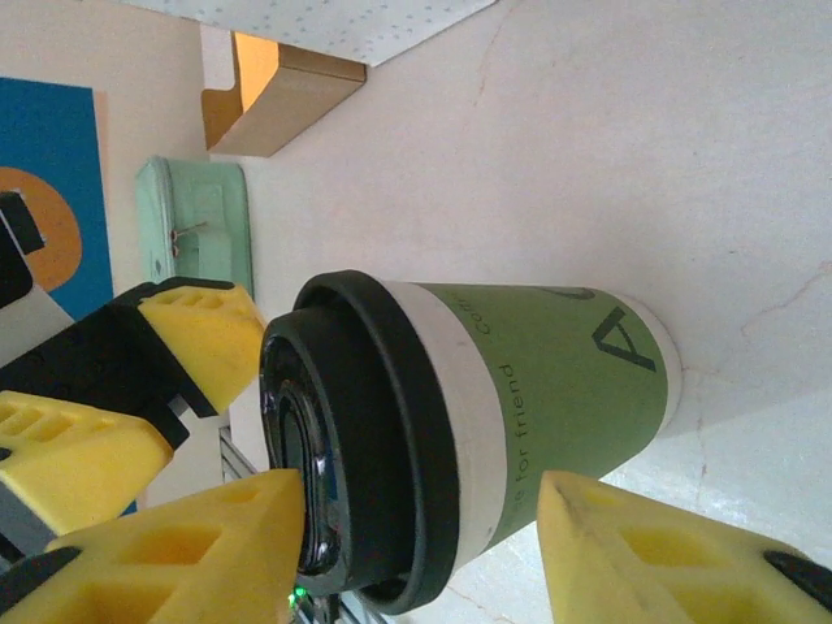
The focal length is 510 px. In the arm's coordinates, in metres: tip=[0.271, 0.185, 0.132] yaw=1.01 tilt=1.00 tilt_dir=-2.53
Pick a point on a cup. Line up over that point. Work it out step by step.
Cup: at (520, 391)
Spot straight below the gripper: (733, 390)
Error right in the picture ≈ -0.012 m
Error up in the picture ≈ 0.010 m
Picture right, in the arm's axes = (cos(yaw), sin(yaw)) = (cos(1.01), sin(1.01)) = (0.532, 0.847)
Picture up, in the arm's axes = (-sin(yaw), cos(yaw)) = (-0.847, 0.532)
Move = error right · picture right + error up · picture up = -0.012 · (0.532, 0.847) + 0.010 · (-0.847, 0.532) = (-0.015, -0.005) m
Target = tip + move = (0.271, 0.185) + (-0.015, -0.005) = (0.256, 0.180) m
Distance to move = √((-0.015)² + (-0.005)²) = 0.016 m
Lined up before moving (within 0.02 m)? 0.016 < 0.02, so yes
